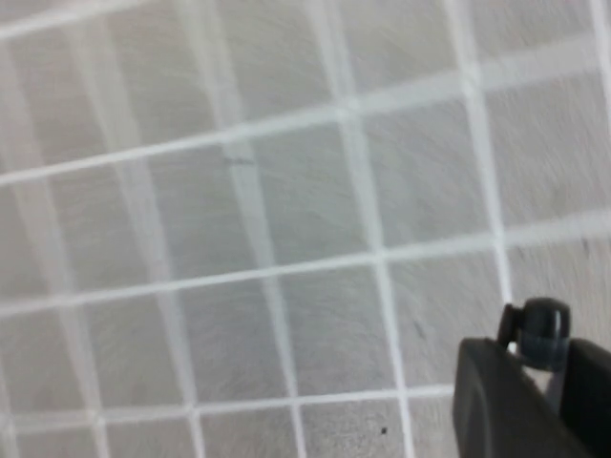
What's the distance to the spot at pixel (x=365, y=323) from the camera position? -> 24.0cm
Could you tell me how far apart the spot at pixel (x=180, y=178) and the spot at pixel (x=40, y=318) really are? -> 9.4cm
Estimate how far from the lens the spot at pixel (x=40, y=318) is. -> 26.5cm
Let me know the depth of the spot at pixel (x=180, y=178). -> 24.6cm
